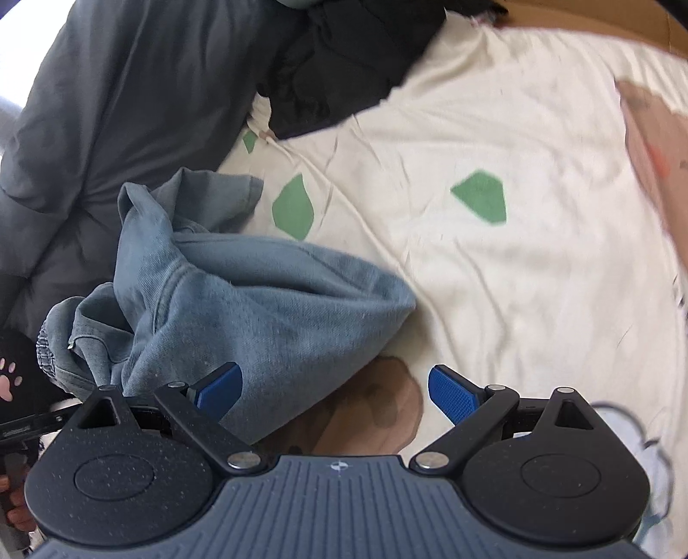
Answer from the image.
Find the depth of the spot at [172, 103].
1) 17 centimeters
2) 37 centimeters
2
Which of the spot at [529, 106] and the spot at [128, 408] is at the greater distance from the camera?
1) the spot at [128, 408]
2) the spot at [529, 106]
2
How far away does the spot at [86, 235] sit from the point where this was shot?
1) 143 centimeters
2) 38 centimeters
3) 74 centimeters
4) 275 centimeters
2
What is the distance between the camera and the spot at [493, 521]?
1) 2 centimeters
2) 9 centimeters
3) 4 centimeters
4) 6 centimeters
3
